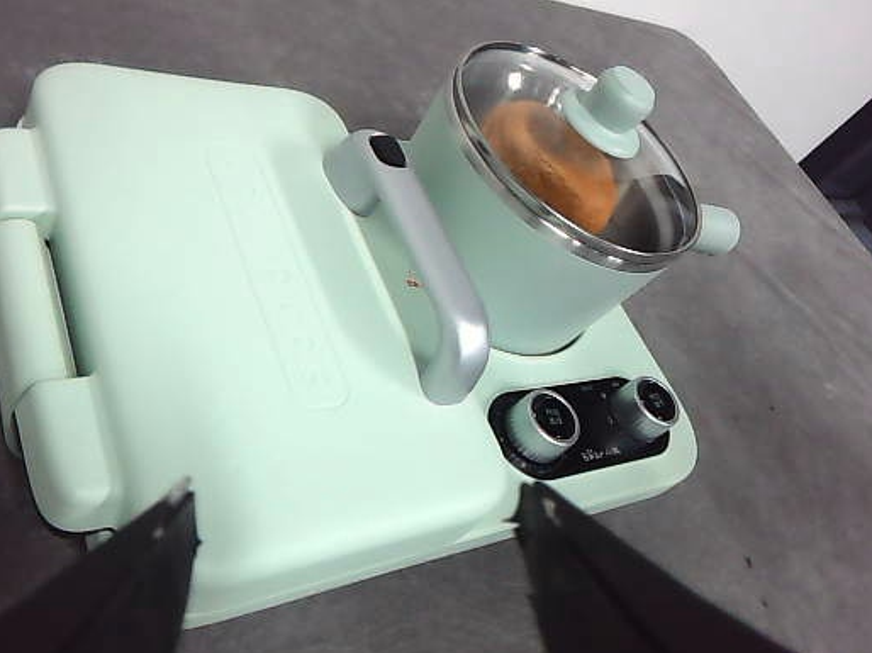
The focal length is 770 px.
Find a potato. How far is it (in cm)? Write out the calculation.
Pixel: (547, 163)
Endpoints: (491, 109), (613, 211)
Apparent size = √((613 - 491)² + (211 - 109)²) = 159 px
Actual size ≈ 8.8 cm
Distance from the camera = focal length × actual size / apparent size = 770 × 8.8 / 159 = 42.6 cm
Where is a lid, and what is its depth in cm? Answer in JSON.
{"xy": [577, 151], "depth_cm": 40.8}
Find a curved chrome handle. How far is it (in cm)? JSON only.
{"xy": [428, 280], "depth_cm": 33.4}
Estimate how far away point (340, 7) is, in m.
0.679
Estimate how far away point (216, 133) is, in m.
0.382
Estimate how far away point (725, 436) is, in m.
0.573
